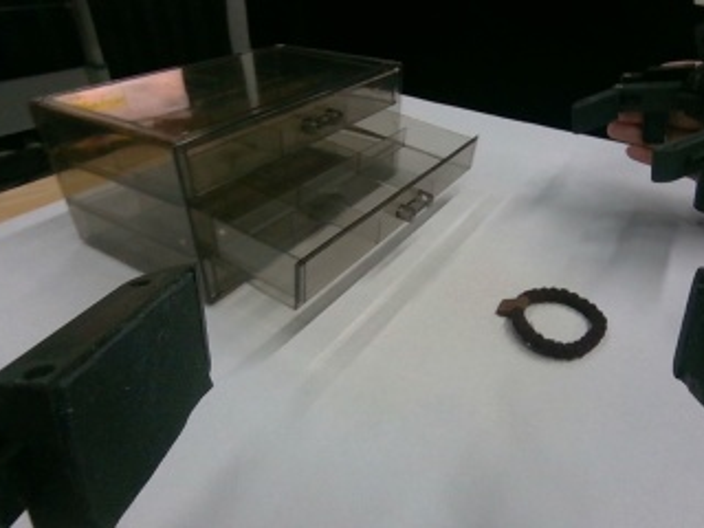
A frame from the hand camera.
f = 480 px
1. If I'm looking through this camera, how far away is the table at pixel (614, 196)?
42.1 cm.
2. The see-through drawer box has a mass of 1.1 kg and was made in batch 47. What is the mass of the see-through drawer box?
1.1 kg
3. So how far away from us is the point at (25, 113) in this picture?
155.7 cm.
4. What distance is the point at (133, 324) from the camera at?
7.3 cm.
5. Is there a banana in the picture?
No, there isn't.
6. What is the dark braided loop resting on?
The dark braided loop is resting on a white surface.
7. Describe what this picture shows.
A smoky see-through drawer box with a drawer pulled open stands on a white surface near a dark braided loop, with dark gripper parts at the edges and someone's fingers visible at the upper right.
